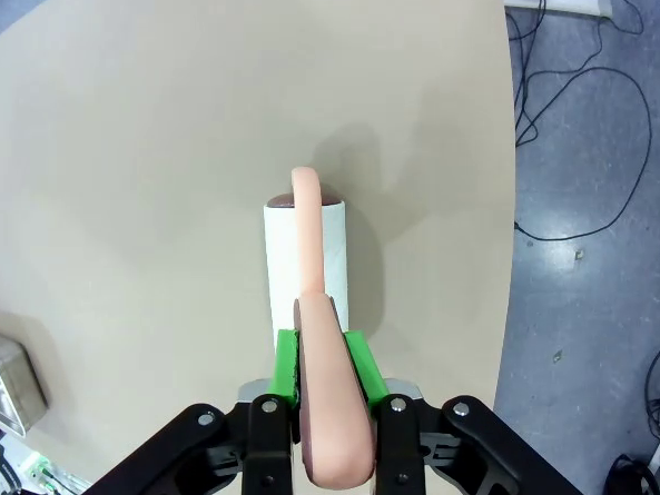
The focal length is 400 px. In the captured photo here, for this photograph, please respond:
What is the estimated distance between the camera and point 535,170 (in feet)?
3.12

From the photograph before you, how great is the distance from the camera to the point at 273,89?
0.23 meters

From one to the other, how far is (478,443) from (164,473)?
0.08m

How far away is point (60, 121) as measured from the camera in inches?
11.22

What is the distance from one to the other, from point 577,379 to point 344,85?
123.7cm

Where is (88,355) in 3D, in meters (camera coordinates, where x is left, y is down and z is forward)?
(0.245, 0.109, 0.350)

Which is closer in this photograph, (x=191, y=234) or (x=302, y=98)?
(x=302, y=98)

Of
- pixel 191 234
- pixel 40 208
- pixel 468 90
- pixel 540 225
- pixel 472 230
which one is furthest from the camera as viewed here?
pixel 540 225

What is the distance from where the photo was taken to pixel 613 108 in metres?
0.84

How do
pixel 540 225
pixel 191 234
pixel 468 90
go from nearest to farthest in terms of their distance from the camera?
pixel 468 90 → pixel 191 234 → pixel 540 225

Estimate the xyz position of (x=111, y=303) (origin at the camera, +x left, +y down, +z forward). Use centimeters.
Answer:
(19.2, 4.8, 31.8)

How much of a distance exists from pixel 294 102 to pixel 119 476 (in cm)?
21.3

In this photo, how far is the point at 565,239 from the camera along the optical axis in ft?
3.18

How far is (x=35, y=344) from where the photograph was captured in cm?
38.1

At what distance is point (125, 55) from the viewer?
25.3 centimetres

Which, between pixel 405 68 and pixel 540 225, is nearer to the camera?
pixel 405 68

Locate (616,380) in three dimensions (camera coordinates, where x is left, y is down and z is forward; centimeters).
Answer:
(-91.6, 42.6, 101.7)

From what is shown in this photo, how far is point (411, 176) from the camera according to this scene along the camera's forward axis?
0.742 feet

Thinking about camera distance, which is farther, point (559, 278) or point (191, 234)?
point (559, 278)

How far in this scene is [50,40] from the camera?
0.880ft

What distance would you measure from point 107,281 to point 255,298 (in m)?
0.15

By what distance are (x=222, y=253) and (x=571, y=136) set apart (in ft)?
3.24

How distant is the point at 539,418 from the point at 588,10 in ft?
4.07
